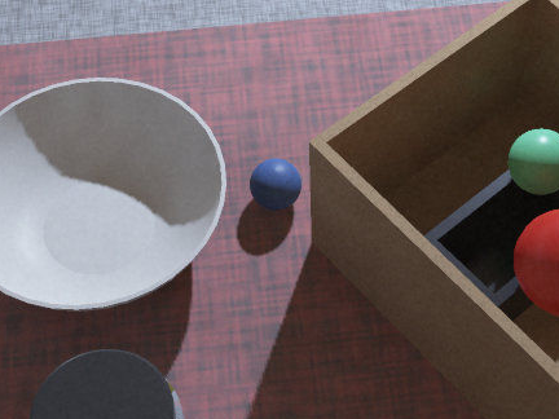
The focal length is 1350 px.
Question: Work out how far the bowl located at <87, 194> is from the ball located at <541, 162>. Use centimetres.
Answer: Approximately 31 centimeters

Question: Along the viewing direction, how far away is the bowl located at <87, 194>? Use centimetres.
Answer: Approximately 94 centimeters

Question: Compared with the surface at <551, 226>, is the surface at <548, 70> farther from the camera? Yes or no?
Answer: Yes

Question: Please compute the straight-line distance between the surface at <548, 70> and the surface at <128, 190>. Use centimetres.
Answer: Approximately 30 centimeters

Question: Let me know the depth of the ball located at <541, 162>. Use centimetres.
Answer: Approximately 85 centimeters

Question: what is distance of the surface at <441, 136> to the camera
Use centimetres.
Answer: Approximately 93 centimeters

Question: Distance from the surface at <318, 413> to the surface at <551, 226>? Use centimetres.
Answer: Approximately 19 centimeters

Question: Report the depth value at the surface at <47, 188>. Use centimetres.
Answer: Approximately 94 centimeters

